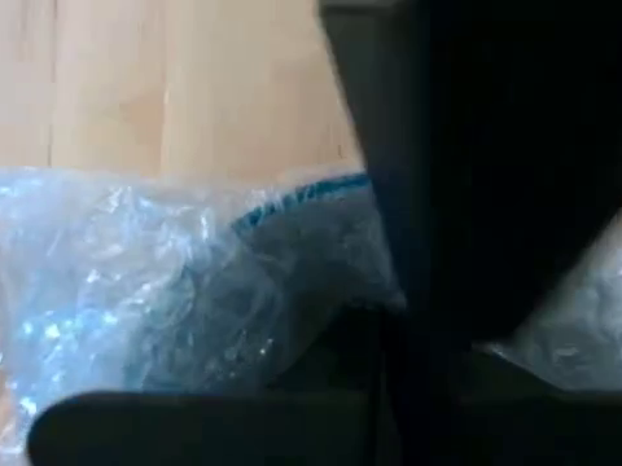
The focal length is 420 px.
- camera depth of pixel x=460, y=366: 6.2 centimetres
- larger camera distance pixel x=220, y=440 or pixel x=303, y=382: pixel x=303, y=382
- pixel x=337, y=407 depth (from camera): 3.4 centimetres
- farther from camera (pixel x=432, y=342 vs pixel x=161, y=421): pixel x=432, y=342
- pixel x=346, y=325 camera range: 7.8 centimetres
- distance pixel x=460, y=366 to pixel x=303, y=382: 2.4 centimetres
